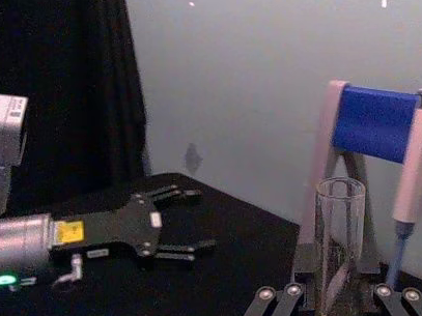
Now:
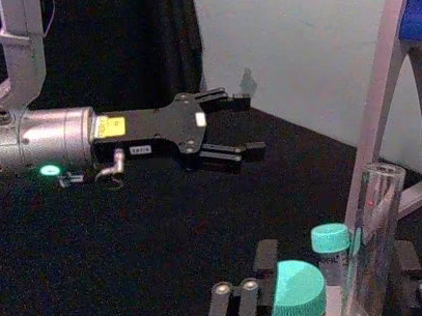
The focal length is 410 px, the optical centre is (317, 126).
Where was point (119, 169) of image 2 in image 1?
[78, 275]
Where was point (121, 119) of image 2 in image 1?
[79, 224]
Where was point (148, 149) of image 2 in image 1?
[105, 252]
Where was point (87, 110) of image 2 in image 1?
[47, 217]
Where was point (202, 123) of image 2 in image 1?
[157, 224]
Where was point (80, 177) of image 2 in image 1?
[31, 280]
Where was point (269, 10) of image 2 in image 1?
[215, 93]
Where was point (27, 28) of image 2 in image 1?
[4, 159]
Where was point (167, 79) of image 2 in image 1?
[109, 150]
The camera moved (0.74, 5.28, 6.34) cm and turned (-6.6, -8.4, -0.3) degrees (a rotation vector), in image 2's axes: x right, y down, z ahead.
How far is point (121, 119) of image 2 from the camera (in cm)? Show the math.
In image 1: (79, 224)
Lens distortion: small
With the camera's turn undone = (79, 224) rotated by (6.6, 8.4, 0.3) degrees = (157, 169)
Shift in y = 169 − 119 = 50 px
Pixels from centre = 169 − 126 = 43 px
Depth = (focal length × move down − pixels from centre × move ahead) ÷ shift = (410 × 5.28 − 43 × 6.34) ÷ 50 = (2164.8 − 272.62) ÷ 50 = 1892.18 ÷ 50 = 37.8 cm
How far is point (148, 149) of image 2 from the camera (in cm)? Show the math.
In image 1: (105, 252)
Lens distortion: small
With the camera's turn undone = (105, 252) rotated by (6.6, 8.4, 0.3) degrees = (180, 195)
Shift in y = 195 − 149 = 46 px
Pixels from centre = 195 − 126 = 69 px
Depth = (focal length × move down − pixels from centre × move ahead) ÷ shift = (410 × 5.28 − 69 × 6.34) ÷ 46 = (2164.8 − 437.46) ÷ 46 = 1727.34 ÷ 46 = 37.6 cm
